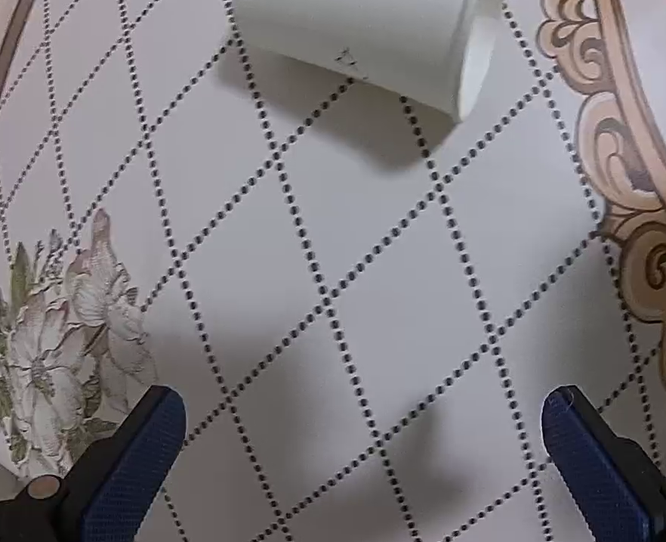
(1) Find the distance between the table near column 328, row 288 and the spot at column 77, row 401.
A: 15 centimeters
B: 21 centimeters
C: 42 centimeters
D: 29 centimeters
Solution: A
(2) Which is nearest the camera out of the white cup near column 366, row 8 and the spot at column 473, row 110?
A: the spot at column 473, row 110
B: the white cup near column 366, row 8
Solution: B
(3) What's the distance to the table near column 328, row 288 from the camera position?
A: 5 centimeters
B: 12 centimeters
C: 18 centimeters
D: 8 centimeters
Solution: C
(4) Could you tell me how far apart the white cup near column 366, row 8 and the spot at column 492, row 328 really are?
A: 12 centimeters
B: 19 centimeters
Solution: A
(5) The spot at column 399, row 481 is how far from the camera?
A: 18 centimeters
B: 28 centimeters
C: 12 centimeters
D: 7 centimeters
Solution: A
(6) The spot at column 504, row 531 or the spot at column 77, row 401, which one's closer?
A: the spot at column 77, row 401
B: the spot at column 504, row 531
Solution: B
